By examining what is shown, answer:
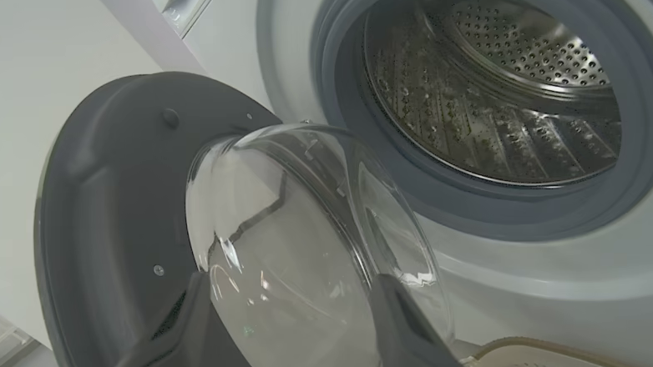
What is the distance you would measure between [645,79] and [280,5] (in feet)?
1.04

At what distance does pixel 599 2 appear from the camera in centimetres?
28.8

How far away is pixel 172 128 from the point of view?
322 millimetres

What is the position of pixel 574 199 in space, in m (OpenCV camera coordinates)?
(0.238, 0.018, 0.426)

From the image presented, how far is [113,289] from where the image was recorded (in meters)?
0.22

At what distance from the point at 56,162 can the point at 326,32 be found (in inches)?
11.25

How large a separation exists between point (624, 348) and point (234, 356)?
47.1 centimetres

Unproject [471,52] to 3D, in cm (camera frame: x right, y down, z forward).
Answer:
(24.3, -21.9, 77.7)

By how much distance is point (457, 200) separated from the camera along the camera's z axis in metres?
0.55

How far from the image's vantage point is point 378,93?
0.57 meters

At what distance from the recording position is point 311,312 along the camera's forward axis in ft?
0.88

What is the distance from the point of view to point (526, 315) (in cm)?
55.3

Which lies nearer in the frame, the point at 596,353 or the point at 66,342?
the point at 66,342

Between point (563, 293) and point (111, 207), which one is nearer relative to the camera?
point (111, 207)

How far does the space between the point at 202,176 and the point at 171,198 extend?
0.100 ft

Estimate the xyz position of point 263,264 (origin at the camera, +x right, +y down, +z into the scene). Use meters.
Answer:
(-0.043, 0.055, 0.271)

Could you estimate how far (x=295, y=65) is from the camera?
1.649 feet

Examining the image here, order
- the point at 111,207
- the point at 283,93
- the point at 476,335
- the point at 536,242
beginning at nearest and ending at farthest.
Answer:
the point at 111,207, the point at 536,242, the point at 283,93, the point at 476,335

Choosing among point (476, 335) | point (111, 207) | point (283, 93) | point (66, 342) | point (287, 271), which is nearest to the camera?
point (66, 342)

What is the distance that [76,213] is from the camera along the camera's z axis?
0.781ft

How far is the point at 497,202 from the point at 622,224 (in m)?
0.14

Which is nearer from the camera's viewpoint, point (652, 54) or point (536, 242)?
point (652, 54)

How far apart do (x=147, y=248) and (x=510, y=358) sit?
537 millimetres
